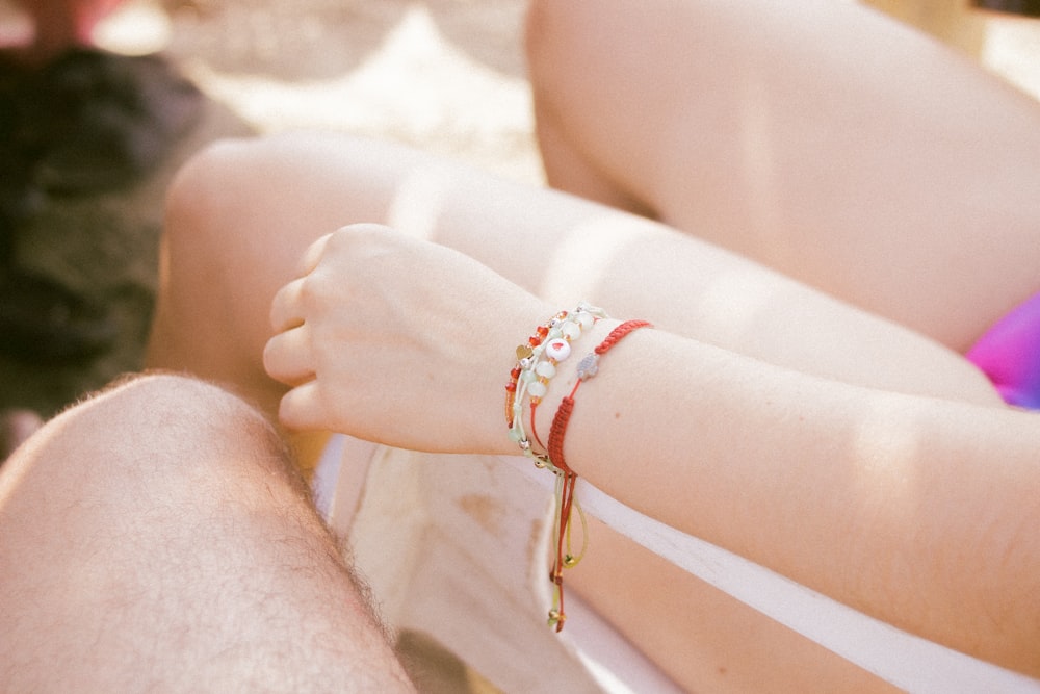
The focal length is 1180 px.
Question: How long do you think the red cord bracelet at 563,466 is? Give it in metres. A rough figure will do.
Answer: 0.10

